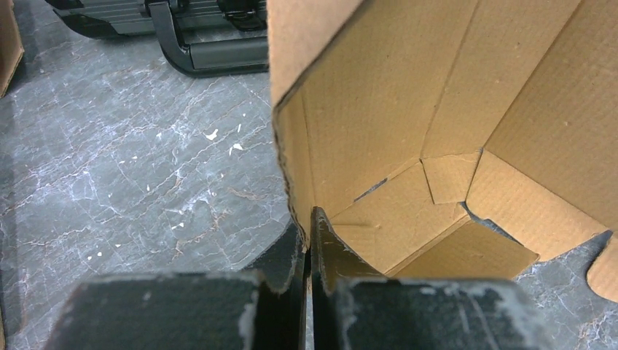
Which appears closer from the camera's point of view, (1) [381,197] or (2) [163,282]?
(2) [163,282]

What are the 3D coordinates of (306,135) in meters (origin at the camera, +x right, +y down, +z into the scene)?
(-0.003, -0.018, 0.141)

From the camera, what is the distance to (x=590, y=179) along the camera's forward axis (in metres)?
0.18

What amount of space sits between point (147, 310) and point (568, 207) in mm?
254

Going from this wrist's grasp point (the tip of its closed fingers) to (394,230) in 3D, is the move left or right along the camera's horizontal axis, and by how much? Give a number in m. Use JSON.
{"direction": "right", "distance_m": 0.056}

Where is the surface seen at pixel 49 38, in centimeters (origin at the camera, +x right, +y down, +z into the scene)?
(-27.2, -14.2, 32.1)

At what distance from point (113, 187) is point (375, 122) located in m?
0.21

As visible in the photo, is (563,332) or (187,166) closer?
(563,332)

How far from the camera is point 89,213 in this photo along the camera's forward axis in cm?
23.7

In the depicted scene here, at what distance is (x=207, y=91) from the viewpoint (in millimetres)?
277

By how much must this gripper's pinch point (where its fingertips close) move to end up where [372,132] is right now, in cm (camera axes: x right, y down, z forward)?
(3.4, -4.3, 2.4)

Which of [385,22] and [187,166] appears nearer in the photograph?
[385,22]

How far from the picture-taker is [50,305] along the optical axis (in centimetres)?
21.1

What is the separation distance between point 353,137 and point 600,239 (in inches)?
7.10

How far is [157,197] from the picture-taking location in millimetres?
239

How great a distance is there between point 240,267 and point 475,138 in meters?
0.18

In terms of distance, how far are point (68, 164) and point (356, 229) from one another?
0.784 feet

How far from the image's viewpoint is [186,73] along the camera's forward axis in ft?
0.91

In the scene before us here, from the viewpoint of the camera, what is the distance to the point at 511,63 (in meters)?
0.16

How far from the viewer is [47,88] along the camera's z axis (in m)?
0.29

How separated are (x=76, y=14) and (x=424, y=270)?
34.6 cm

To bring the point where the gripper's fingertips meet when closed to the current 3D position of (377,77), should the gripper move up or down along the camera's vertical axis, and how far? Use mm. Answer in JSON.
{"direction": "up", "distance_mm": 63}

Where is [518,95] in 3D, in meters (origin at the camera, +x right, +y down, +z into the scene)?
(0.122, -0.048, 0.186)

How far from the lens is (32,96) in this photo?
0.29 m

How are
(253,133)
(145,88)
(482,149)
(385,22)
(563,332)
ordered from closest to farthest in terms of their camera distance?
(385,22), (563,332), (482,149), (253,133), (145,88)

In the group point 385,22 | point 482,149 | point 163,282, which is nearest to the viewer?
point 163,282

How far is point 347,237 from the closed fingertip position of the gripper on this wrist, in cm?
7.2
